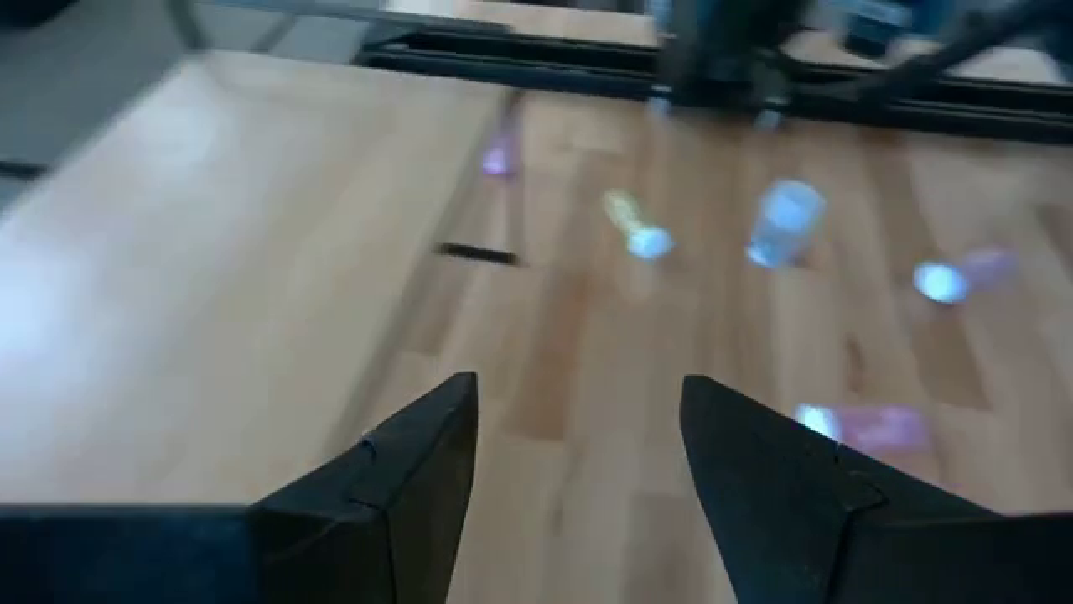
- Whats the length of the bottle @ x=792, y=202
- approx. 65 mm
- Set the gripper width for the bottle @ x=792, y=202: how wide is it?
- approx. 38 mm
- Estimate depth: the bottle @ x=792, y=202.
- approx. 368 mm
